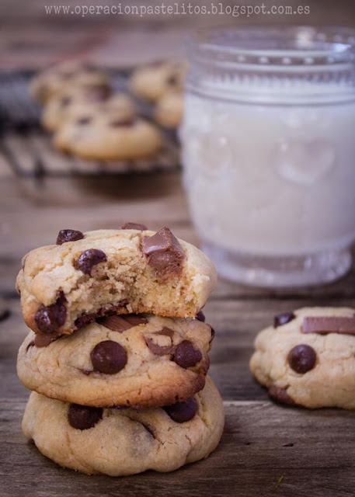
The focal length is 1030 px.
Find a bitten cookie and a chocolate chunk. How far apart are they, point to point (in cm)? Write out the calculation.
Bitten cookie: at (111, 277), depth ≈ 32.8 cm
Chocolate chunk: at (164, 253), depth ≈ 32.6 cm
Gap in the image plane ≈ 1.8 cm
Depth gap = 32.8 − 32.6 = 0.2 cm
Distance = √(gap in the image plane² + depth gap²) = √(1.8² + 0.2²) = 1.8 cm
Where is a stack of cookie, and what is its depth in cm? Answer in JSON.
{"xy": [119, 351], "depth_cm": 32.4}
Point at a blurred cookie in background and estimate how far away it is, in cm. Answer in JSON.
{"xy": [66, 80], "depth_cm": 77.6}
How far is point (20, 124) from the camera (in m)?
0.709
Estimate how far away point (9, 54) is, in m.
0.859
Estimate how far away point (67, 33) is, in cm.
85.6
